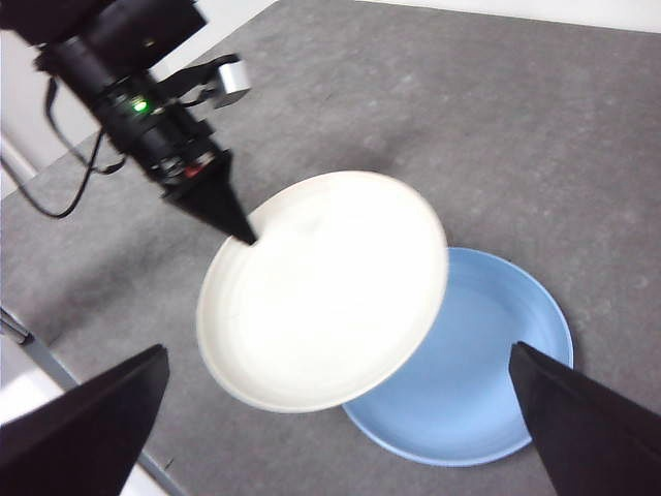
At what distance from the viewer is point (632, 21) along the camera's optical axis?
2.091ft

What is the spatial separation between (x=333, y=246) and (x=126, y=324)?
0.276 meters

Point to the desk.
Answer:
(536,134)

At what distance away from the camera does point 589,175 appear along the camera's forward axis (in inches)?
19.61

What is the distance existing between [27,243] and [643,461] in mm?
728

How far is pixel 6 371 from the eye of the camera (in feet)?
1.639

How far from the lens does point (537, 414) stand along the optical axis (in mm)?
107

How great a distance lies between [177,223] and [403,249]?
13.98 inches

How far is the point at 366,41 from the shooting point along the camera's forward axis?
0.774 meters

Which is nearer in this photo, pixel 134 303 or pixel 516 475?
pixel 516 475

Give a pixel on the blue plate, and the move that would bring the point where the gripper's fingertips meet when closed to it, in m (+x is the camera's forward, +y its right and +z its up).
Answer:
[486, 393], offset (0.255, 0.119, -0.089)

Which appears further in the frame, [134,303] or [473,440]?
[134,303]

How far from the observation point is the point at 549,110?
575 mm

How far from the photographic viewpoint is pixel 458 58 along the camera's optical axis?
2.253 ft

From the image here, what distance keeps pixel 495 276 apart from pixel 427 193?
14.1 centimetres

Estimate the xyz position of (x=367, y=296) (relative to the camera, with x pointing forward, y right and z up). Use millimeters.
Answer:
(337, 21, -36)

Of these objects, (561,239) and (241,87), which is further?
(561,239)

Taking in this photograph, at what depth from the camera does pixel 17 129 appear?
4.060 ft

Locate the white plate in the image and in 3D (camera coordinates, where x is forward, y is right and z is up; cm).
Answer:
(319, 290), at (35.4, -1.5, -3.4)

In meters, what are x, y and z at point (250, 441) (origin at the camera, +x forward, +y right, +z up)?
(0.397, -0.075, -0.166)
